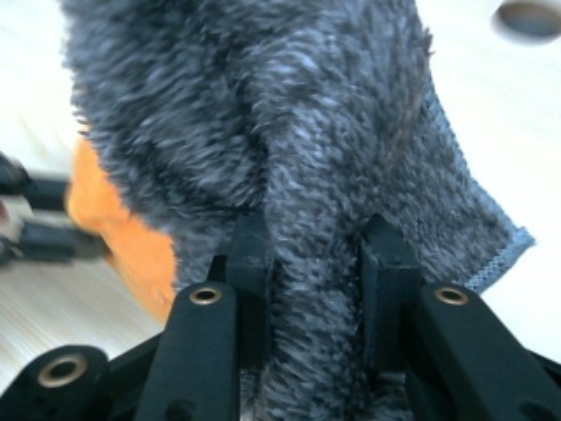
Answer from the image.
What's the range from the camera to the orange plush located at column 132, row 244? A rough figure will do. Answer in a sentence.
It's 157 millimetres away.

In this picture, how far from the camera is pixel column 151, row 88? A rough figure will do. Tell me briefly.
Looks like 77 millimetres.

Can you tell if pixel column 127, row 253 is more than 220 millimetres away from the camera? (Y/N)
N

So how far is the orange plush located at column 132, row 244 from pixel column 97, row 323? A rough figure will do. Tell me briefly.
About 87 millimetres, straight-line.

How far from the camera would you say pixel column 242, row 276 is? A rough figure will do. Tell me briefly.
About 73 millimetres from the camera.

